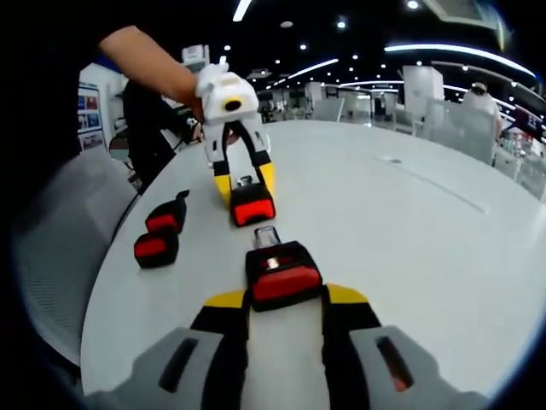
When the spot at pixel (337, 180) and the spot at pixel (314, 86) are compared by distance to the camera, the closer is the spot at pixel (337, 180).
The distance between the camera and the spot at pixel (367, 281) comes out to 12.6 cm.
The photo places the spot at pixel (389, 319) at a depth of 9.3 cm.
